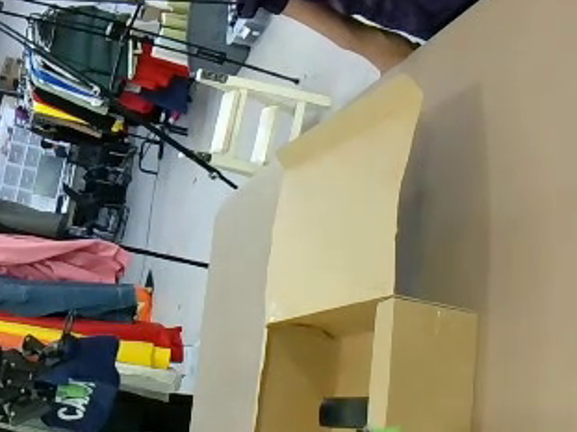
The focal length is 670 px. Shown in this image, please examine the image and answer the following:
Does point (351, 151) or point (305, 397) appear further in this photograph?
point (305, 397)

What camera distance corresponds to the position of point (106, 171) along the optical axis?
19.100 feet

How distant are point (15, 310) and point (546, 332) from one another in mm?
1806

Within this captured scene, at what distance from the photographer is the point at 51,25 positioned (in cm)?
390.8

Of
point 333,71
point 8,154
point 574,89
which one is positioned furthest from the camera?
point 8,154

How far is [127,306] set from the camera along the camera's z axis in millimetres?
2093

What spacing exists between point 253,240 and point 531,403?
62.7 centimetres

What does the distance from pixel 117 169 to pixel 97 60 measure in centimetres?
188.1

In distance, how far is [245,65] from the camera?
3891 mm

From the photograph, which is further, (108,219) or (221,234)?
(108,219)

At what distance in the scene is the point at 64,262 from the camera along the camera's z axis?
85.34 inches

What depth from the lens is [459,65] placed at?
24.44 inches

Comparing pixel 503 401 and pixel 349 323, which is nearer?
pixel 503 401

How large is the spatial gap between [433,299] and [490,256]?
0.080 m

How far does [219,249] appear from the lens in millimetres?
1168

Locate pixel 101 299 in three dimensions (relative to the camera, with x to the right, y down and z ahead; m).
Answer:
(-0.588, 0.263, 2.053)

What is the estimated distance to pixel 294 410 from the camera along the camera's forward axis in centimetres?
68.9

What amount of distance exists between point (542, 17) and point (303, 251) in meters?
0.315

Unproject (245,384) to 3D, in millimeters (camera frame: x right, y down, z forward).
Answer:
(-57, 237, 927)

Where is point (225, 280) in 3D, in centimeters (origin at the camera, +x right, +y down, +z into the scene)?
(-10.3, 10.7, 110.7)

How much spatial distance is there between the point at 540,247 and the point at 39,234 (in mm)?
2009

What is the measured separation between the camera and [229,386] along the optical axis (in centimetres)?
98.3

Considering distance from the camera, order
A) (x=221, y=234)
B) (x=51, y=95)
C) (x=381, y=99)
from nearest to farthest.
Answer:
(x=381, y=99) < (x=221, y=234) < (x=51, y=95)
